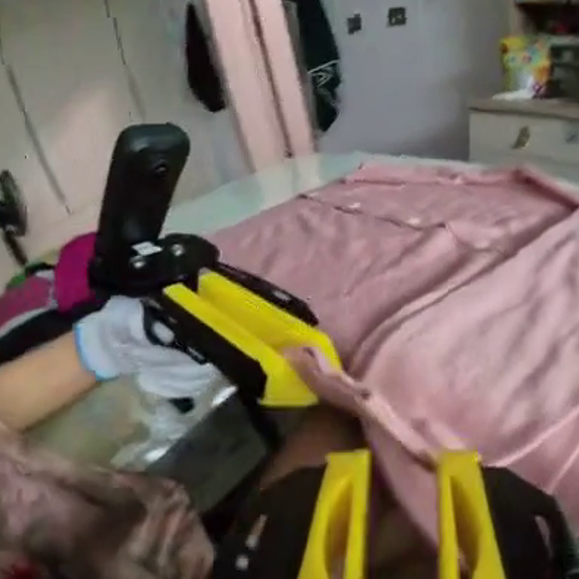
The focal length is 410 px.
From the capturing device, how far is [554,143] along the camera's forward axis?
3.703 feet

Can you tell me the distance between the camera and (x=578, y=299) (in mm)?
271

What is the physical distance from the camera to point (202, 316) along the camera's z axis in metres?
0.205

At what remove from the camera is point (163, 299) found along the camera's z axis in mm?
223

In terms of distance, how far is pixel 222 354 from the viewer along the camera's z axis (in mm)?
189

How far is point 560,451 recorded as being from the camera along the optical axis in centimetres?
16.9

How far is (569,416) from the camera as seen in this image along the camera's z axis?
7.17 inches

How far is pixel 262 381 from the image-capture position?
0.178m

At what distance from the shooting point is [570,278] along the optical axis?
29.4 cm
